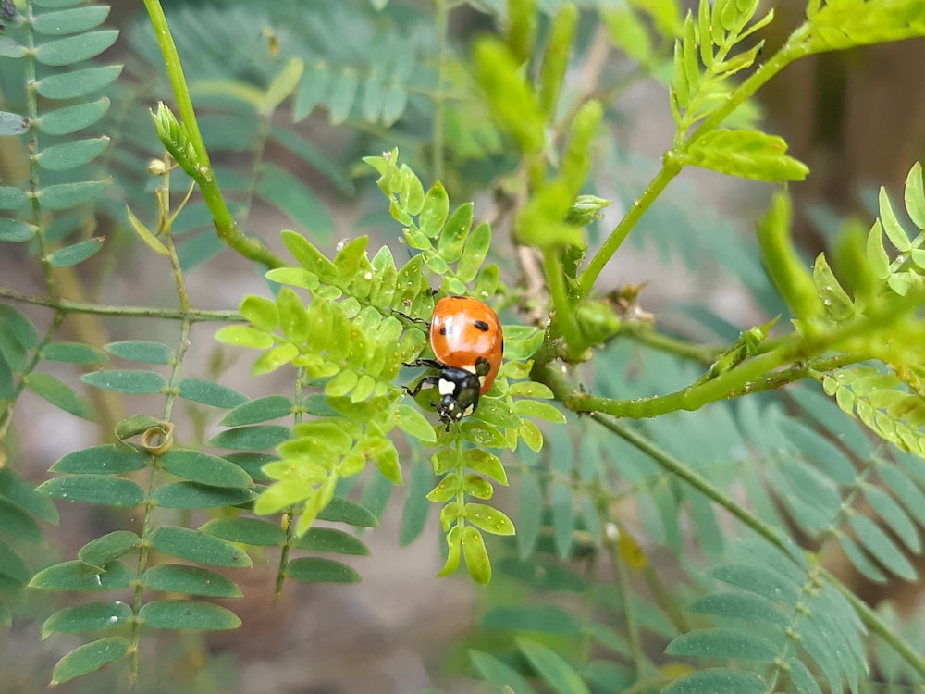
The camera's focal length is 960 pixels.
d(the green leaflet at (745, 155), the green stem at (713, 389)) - 1.5 cm
